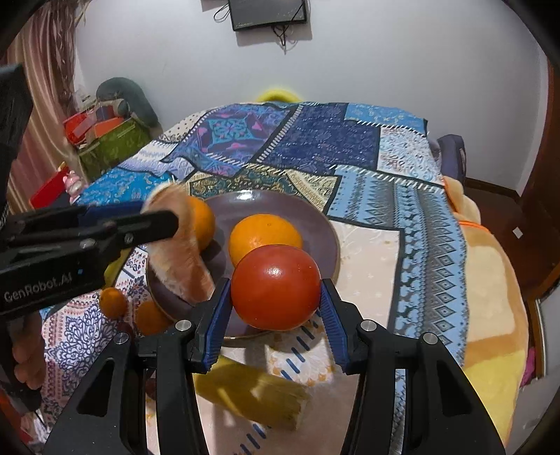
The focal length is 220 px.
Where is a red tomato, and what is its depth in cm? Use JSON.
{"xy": [277, 281], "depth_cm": 9.9}
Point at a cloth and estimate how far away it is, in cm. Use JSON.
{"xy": [362, 163], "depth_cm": 32.5}
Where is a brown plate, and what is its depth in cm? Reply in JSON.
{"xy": [230, 207], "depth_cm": 26.5}
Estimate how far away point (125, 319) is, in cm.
17.3
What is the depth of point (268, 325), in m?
0.102
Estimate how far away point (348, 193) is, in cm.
28.6
